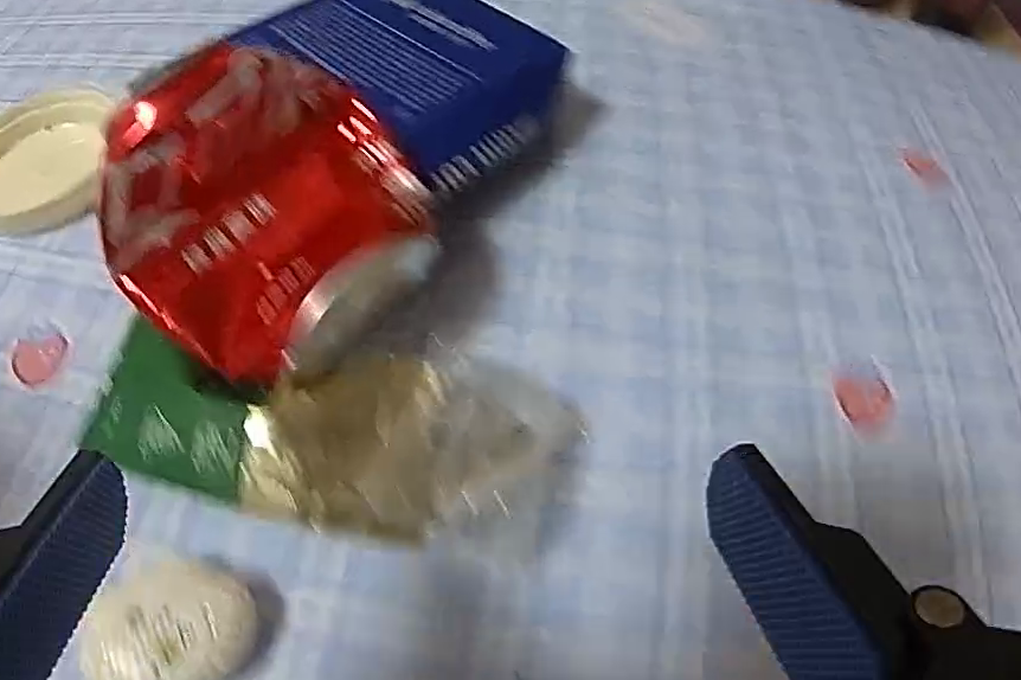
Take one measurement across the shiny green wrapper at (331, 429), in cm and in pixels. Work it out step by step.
Actual size ≈ 4.9 cm
Opposite edges: (318, 530), (341, 364)
Apparent size = √((341 - 318)² + (530 - 364)²) = 168 px
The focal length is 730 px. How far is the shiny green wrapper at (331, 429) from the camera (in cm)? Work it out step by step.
Distance = focal length × actual size / apparent size = 730 × 4.9 / 168 = 21.3 cm
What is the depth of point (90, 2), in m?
0.45
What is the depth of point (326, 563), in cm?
19.2
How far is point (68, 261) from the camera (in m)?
0.28
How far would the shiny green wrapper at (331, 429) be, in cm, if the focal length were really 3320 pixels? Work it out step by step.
Distance = focal length × actual size / apparent size = 3320 × 4.9 / 168 = 96.8 cm
